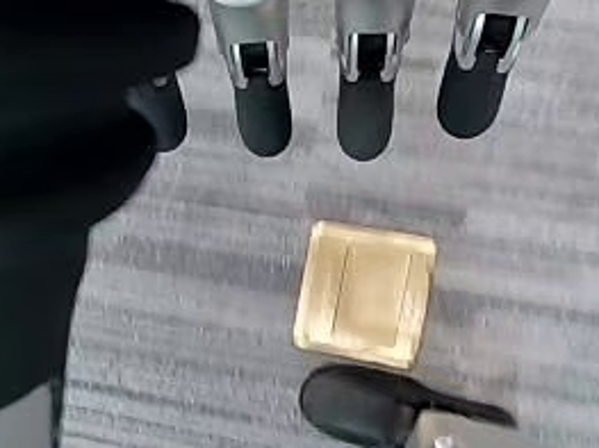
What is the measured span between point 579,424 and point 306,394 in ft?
0.74

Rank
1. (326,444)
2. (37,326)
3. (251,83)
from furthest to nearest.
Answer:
(326,444) → (251,83) → (37,326)

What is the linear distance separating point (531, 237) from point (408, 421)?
0.603 ft

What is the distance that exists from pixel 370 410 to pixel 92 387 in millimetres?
240

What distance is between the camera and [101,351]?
60.6cm

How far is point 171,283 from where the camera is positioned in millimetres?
606

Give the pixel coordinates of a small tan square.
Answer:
[365,294]

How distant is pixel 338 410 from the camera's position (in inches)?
22.33

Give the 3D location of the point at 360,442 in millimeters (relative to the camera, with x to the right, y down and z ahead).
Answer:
(50, 178, 565)

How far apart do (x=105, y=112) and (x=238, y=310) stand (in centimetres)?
54.5

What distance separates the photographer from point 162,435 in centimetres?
59.1

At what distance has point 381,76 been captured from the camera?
0.613 ft

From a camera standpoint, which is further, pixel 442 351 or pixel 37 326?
pixel 442 351

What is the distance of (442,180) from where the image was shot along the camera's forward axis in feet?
1.99

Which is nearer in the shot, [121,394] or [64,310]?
[64,310]

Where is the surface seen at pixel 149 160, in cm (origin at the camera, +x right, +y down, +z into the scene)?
(-1.4, -0.6, 6.8)

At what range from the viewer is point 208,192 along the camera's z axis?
0.61m

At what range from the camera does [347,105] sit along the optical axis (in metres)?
0.20
